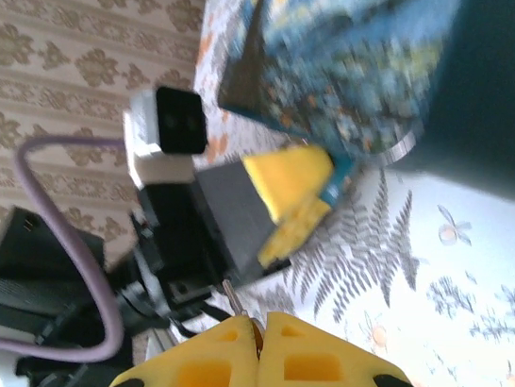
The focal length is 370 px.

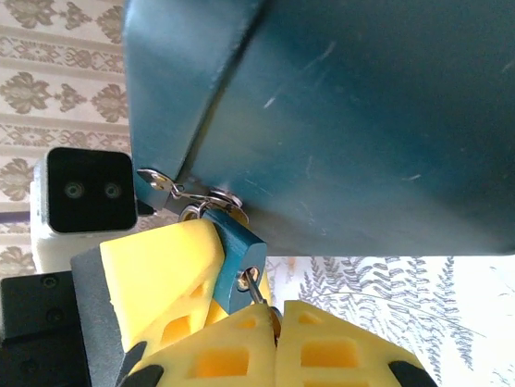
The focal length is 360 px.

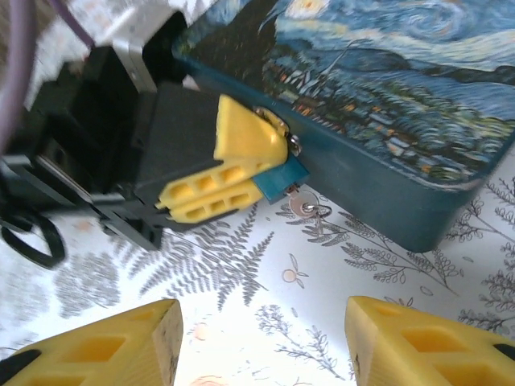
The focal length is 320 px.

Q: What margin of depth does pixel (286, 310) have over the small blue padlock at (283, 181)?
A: 1.5 inches.
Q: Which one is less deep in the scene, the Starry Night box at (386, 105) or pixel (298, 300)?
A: The Starry Night box at (386, 105).
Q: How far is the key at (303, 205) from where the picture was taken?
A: 8.2 inches.
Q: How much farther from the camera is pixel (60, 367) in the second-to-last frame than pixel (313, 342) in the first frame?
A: 2.3 inches.
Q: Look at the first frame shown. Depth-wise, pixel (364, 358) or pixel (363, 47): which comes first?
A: Pixel (364, 358).
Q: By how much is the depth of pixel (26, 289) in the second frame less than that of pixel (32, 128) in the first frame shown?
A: 18.3 inches.
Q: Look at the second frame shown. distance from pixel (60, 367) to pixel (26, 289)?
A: 1.3 inches.
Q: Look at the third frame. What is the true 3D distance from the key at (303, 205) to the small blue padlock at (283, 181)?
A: 2.5 inches.
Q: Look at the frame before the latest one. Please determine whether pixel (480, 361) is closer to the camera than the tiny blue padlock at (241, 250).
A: No.
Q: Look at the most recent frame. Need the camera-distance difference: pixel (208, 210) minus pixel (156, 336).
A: 3.6 inches.
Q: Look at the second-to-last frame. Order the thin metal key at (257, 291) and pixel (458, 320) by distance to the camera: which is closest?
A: The thin metal key at (257, 291).
